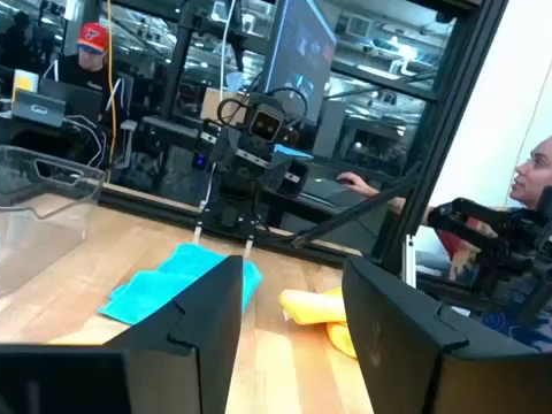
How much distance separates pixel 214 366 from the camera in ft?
0.22

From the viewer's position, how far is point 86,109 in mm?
2269

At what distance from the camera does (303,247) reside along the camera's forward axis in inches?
32.81

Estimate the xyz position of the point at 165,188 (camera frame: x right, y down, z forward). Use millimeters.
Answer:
(-840, -143, 2787)

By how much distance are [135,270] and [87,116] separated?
210.9cm

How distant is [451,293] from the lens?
0.83 meters

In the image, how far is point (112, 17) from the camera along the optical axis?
276.6 cm

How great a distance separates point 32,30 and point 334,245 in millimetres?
3029

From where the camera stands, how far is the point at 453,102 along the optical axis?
73.5 centimetres

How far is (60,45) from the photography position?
275.3cm

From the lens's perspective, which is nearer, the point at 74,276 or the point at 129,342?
the point at 129,342

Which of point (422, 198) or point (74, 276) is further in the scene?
point (422, 198)

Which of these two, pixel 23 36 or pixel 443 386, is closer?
pixel 443 386

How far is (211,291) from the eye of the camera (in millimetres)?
79

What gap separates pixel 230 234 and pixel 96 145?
1.83m

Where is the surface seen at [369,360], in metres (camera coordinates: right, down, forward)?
(0.022, 0.036, 0.088)

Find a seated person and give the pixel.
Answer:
(549, 170)

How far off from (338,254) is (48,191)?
0.60 meters
